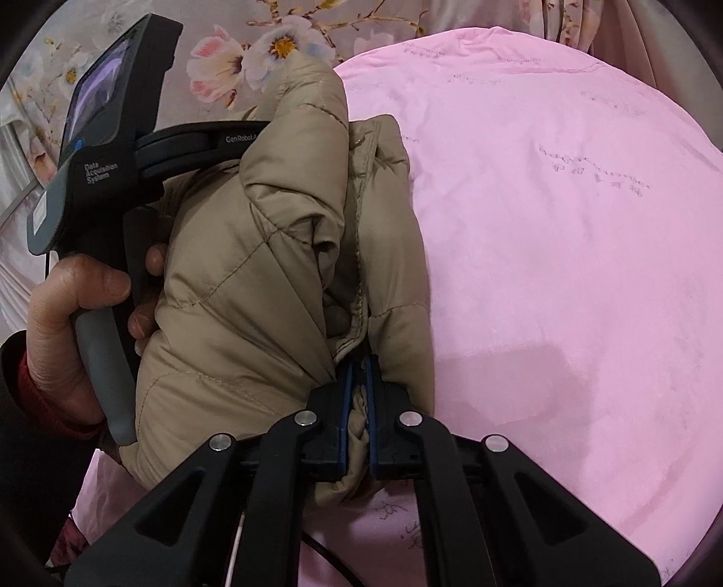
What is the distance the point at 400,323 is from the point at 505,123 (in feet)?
0.788

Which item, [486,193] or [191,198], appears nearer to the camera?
[191,198]

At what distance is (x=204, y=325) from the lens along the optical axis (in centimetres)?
8.9

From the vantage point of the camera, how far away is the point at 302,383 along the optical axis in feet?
0.314

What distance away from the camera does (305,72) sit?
0.121 m

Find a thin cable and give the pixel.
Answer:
(326, 551)

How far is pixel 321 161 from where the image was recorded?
9.9 cm

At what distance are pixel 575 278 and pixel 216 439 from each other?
0.160 m

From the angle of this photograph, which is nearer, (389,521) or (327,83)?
(389,521)

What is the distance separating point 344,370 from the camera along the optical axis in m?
0.104

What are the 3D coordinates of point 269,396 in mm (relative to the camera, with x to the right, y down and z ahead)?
(-33, 37, 91)

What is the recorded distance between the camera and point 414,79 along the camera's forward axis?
1.195 ft

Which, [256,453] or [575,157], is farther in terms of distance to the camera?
[575,157]

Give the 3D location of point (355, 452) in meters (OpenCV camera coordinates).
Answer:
(-0.002, 0.049, 0.076)

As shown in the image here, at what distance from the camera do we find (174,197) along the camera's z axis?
120 mm

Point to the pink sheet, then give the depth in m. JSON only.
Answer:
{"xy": [565, 249], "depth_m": 0.117}

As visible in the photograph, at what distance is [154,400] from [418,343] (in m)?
0.105

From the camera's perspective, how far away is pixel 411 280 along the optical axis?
0.341 feet

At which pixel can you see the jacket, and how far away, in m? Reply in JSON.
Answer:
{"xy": [271, 253], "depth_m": 0.090}

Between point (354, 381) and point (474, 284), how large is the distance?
0.073 meters
